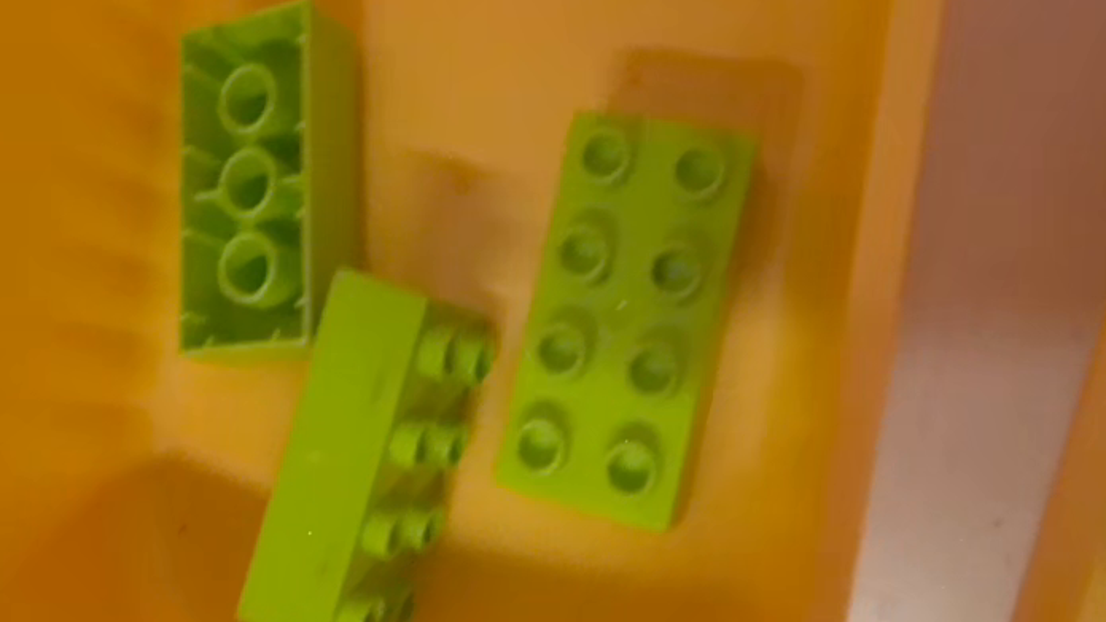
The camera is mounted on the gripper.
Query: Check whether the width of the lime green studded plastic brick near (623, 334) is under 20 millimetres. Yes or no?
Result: no
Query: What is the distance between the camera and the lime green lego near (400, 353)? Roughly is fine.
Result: roughly 187 millimetres
